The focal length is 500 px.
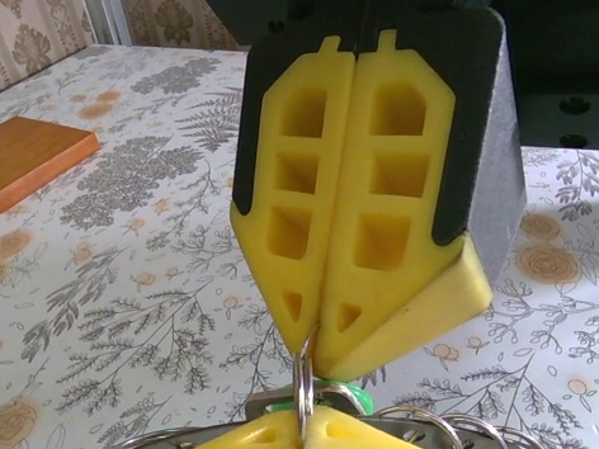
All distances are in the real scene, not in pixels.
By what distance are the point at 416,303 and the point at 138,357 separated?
23.9 centimetres

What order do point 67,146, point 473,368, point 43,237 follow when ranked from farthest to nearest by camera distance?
point 67,146
point 43,237
point 473,368

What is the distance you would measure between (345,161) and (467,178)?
23mm

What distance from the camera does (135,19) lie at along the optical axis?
2.642ft

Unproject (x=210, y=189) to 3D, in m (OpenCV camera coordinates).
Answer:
(-0.076, -0.029, 0.424)

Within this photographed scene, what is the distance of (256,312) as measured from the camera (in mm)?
308

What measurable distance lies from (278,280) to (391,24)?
0.052 meters

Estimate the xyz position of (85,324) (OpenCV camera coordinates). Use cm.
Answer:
(-13.6, 6.3, 30.9)

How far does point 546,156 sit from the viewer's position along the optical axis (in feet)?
1.415

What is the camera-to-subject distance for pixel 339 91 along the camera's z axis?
0.311ft

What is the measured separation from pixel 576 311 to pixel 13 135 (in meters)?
0.519

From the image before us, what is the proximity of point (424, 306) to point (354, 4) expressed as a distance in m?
0.061

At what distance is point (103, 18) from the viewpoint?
789 mm

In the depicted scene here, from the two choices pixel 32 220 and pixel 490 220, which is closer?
pixel 490 220

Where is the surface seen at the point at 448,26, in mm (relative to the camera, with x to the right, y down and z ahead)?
(25, -34, 86)

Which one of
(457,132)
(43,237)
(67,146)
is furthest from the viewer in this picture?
(67,146)

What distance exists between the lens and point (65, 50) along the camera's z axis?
753 mm

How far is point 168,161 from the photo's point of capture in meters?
0.468

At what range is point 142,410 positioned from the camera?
257mm

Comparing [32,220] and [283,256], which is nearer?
[283,256]

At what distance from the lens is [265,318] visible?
11.93 inches

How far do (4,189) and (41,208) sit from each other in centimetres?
3.5

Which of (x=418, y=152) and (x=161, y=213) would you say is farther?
(x=161, y=213)
